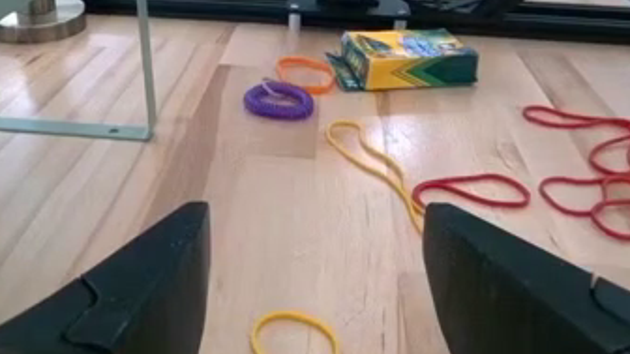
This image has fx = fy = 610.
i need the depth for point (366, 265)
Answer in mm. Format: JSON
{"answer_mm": 315}
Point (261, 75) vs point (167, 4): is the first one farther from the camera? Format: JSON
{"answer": false}
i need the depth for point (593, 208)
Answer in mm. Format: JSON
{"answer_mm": 369}
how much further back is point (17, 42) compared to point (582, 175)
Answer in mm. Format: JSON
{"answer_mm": 138}
